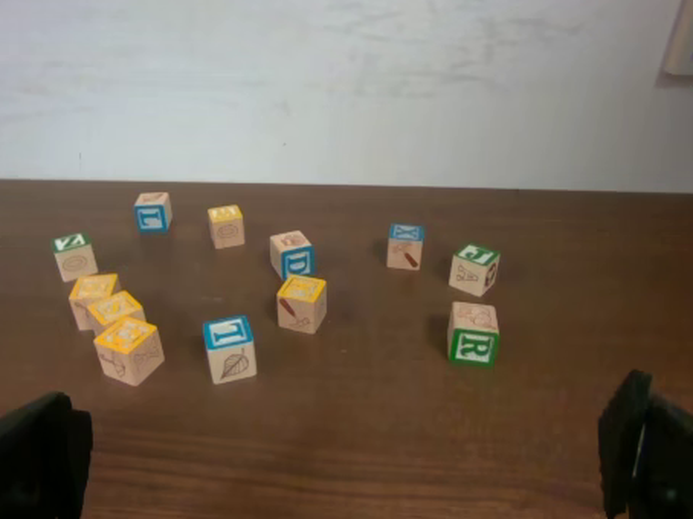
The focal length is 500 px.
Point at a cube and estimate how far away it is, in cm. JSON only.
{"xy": [128, 342], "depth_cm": 32.8}
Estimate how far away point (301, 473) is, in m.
0.277
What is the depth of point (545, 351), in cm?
36.3
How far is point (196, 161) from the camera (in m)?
0.629
